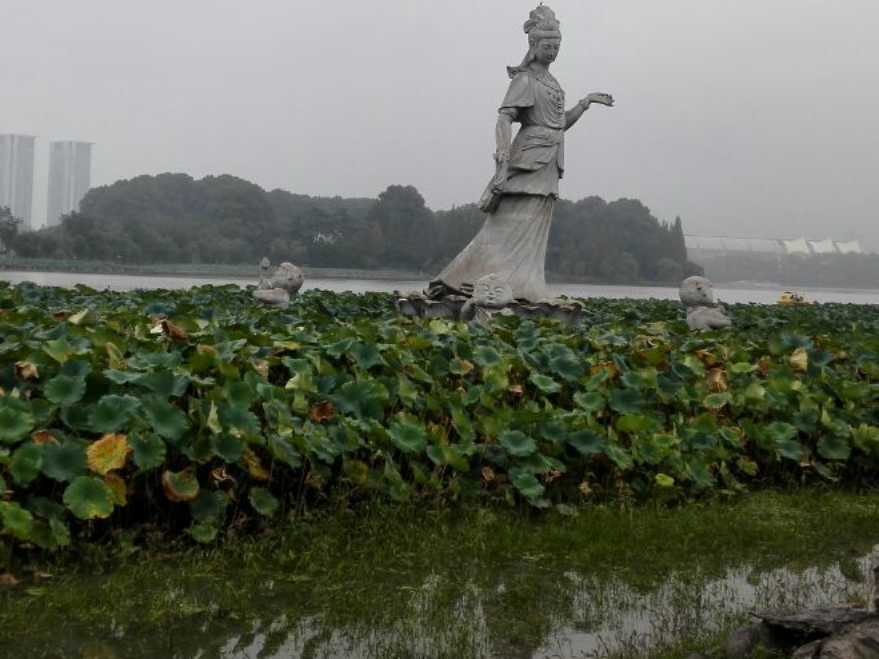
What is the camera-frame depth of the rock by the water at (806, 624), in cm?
304.1
